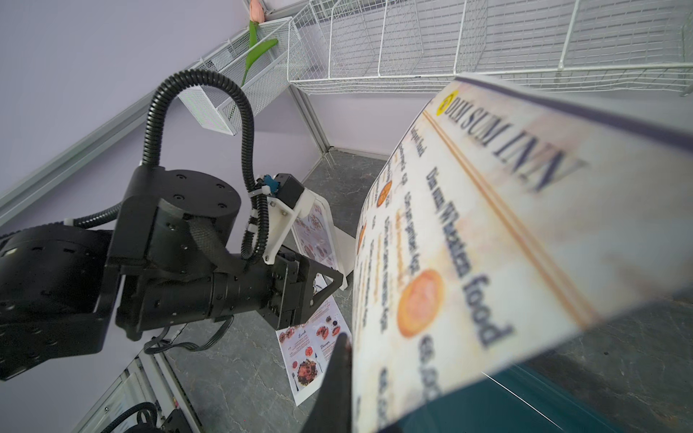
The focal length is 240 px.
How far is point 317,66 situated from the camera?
614 mm

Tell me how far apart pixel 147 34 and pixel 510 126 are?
0.671 meters

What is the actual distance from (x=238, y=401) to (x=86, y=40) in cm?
66.1

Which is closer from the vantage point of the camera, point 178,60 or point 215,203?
point 215,203

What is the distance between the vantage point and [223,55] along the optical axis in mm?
567

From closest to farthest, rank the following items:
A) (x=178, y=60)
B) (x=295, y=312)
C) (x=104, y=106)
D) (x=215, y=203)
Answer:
1. (x=215, y=203)
2. (x=295, y=312)
3. (x=104, y=106)
4. (x=178, y=60)

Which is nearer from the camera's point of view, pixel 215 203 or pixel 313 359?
pixel 215 203

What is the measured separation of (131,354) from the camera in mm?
585

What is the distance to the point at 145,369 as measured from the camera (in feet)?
1.865

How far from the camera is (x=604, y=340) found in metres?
0.343

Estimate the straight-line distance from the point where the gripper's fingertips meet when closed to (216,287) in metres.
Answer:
0.151

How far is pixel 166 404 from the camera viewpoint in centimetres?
50.2

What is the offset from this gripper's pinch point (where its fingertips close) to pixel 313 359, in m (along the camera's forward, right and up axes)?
(0.364, -0.067, -0.213)

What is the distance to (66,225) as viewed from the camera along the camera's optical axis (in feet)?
0.553

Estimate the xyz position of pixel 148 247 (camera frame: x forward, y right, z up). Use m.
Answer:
(0.156, -0.129, -0.022)

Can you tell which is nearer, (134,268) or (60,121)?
(134,268)

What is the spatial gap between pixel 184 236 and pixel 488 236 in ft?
0.586

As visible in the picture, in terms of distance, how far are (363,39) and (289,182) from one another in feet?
1.381

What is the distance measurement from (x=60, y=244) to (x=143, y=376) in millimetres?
594

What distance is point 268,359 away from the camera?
48.8 centimetres

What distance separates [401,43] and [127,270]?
1.767 ft

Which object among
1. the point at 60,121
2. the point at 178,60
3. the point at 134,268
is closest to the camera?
the point at 134,268

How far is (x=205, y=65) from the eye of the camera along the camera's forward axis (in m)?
0.547

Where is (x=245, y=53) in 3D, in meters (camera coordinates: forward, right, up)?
(0.574, -0.244, 0.347)

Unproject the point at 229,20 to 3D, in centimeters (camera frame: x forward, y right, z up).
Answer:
(57.8, -28.4, 42.2)

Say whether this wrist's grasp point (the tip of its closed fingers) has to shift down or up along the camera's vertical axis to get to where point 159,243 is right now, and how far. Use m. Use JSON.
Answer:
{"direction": "up", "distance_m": 0.031}

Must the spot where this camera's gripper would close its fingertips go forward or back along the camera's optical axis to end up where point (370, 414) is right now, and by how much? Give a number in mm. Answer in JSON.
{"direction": "back", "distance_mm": 36}
